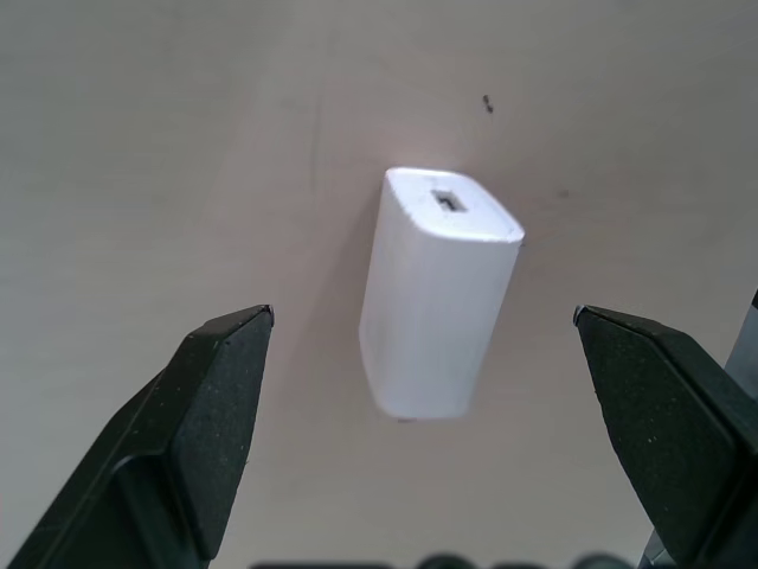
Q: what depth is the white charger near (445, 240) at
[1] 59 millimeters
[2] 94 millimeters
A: [2] 94 millimeters
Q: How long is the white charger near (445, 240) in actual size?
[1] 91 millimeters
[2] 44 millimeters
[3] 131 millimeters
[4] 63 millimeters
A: [4] 63 millimeters
